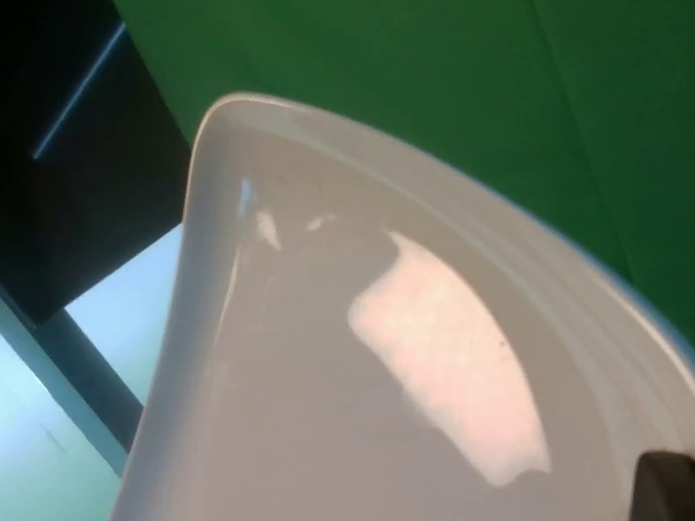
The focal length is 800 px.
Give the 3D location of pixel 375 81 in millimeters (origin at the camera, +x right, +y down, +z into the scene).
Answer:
(14, -86, 392)

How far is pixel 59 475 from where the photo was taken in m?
1.679

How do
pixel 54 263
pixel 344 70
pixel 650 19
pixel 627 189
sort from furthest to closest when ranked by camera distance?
1. pixel 54 263
2. pixel 344 70
3. pixel 627 189
4. pixel 650 19

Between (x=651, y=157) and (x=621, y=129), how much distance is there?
0.016m

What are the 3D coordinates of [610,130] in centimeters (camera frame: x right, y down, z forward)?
(10.3, -5.1, 31.2)

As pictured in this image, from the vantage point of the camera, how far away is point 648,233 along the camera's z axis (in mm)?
327

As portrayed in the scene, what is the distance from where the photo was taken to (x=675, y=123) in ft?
0.954

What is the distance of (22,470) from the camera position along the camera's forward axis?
1.680 m

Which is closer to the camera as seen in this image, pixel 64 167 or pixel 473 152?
pixel 473 152

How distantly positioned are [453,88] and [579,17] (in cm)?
7.5

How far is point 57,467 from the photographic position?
5.494ft

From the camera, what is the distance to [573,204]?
347 mm

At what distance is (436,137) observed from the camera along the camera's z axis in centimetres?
38.3

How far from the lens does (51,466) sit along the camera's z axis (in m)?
1.676

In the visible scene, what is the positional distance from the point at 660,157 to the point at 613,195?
0.030 meters

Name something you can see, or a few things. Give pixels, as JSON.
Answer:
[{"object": "large white plate", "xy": [375, 389]}]

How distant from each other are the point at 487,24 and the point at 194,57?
222 millimetres

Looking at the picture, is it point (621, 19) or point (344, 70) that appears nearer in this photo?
point (621, 19)
